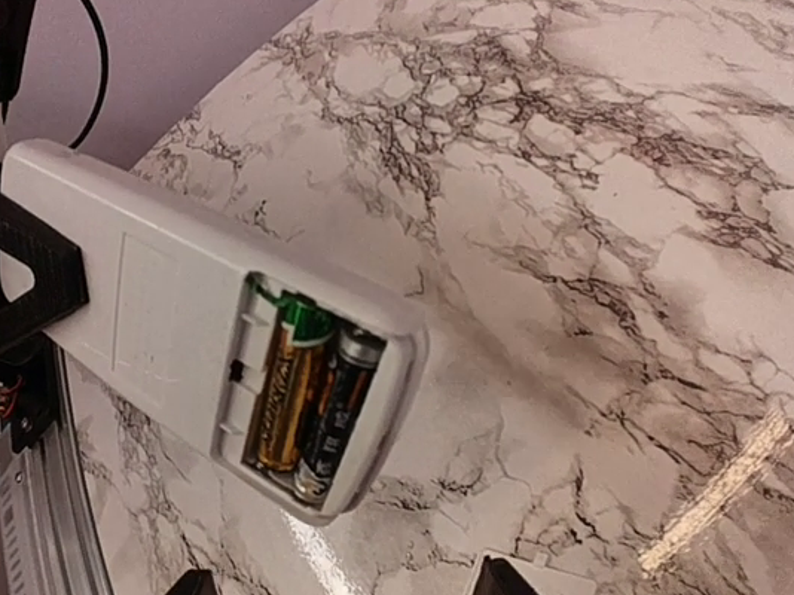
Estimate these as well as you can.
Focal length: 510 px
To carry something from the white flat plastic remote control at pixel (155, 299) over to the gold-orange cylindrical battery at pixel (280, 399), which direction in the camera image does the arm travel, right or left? right
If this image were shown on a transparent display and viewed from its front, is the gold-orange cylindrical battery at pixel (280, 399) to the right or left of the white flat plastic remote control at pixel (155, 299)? right
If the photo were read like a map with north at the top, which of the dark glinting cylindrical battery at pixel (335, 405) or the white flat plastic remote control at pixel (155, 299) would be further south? the dark glinting cylindrical battery
